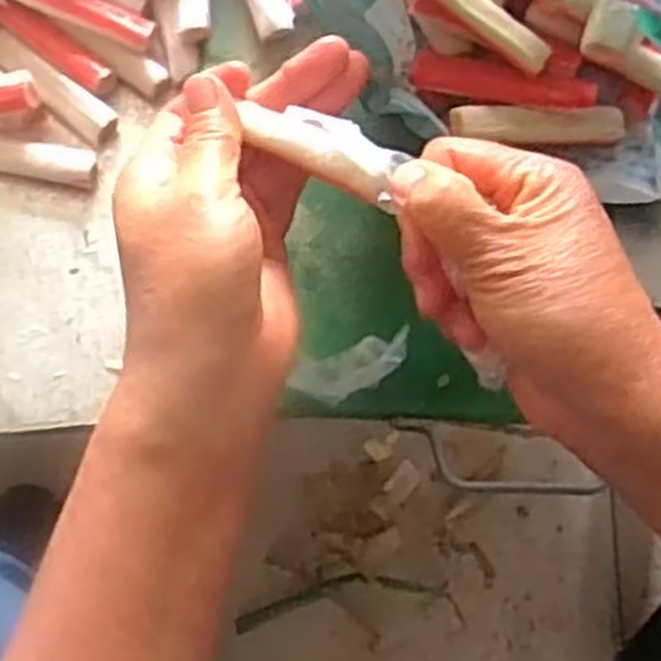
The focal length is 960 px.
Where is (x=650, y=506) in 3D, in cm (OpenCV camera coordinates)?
(11.2, 6.0, 35.2)

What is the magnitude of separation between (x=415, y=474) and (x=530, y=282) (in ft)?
1.806

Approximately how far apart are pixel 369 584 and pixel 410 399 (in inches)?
16.93

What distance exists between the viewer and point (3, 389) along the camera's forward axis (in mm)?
470

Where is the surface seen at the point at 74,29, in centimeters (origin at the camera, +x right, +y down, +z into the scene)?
(-13.7, -16.1, 49.6)

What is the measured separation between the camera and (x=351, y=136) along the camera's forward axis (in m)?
0.366

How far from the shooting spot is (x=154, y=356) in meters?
0.334

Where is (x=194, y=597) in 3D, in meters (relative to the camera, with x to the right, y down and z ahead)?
(-0.049, 0.093, 0.351)

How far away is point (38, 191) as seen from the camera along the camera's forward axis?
1.609ft

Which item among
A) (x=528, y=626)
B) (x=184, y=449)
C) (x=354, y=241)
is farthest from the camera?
(x=528, y=626)

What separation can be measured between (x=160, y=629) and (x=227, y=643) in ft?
1.634

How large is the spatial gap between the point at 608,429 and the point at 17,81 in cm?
33.1

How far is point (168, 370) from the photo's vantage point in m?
0.333

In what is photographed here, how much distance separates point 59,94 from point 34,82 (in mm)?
14

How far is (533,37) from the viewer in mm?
433

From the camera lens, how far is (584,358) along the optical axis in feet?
1.089

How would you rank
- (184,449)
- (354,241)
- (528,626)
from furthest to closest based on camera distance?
(528,626) > (354,241) > (184,449)

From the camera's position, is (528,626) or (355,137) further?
(528,626)

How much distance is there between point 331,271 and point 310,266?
0.034ft

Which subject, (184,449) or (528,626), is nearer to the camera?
(184,449)

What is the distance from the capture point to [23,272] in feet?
1.595

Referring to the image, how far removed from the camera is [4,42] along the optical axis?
0.508 metres
